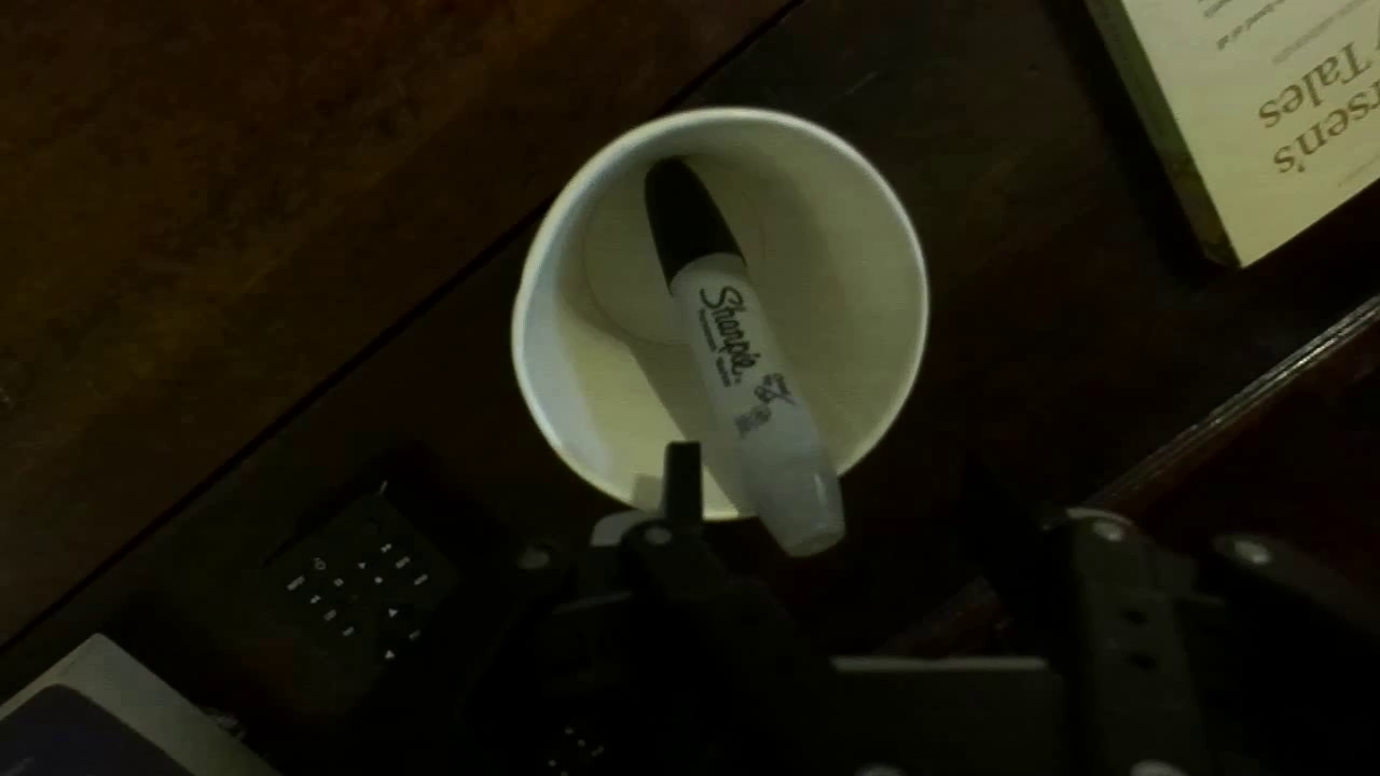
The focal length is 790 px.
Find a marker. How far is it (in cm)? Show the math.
Position in the image: (745, 356)
Edge pixels: (699, 374), (776, 341)
Size in the image = sqrt((776 - 699)^2 + (374 - 341)^2) = 84 px
True size ≈ 2.1 cm
Distance = focal length * true size / size in the image = 790 * 2.1 / 84 = 19.8 cm
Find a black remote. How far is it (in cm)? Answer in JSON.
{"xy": [361, 582], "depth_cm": 26.5}
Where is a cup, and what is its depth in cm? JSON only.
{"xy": [868, 264], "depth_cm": 19.9}
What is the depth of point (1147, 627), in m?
0.094
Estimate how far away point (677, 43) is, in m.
0.253
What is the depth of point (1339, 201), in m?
0.272
